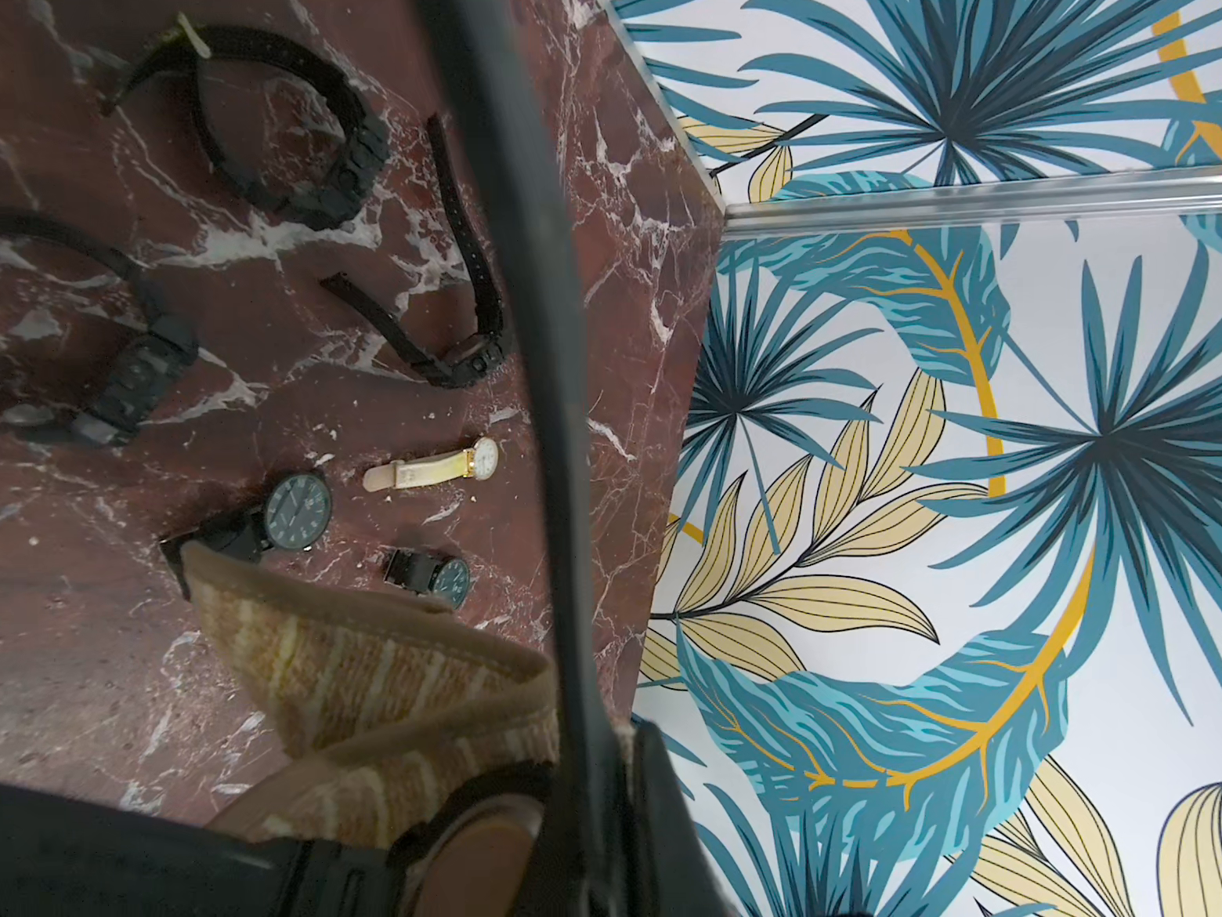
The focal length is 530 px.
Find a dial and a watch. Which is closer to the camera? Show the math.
Dial: at (299, 503), depth: about 28.5 cm
Watch: at (424, 572), depth: about 34.8 cm
Comparison: 28.5 < 34.8
Closer to the camera: dial
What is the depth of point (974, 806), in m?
0.573
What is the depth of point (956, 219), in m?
0.669
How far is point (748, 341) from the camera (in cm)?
78.4
